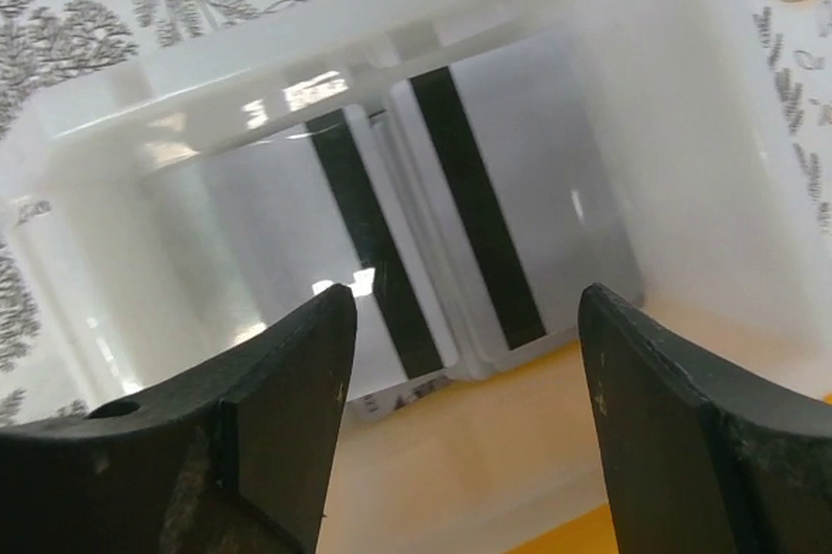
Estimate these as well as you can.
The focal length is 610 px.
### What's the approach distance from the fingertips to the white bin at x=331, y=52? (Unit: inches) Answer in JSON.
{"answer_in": 1.0}

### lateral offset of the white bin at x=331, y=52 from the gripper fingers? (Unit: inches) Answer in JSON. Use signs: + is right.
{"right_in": -1.1}

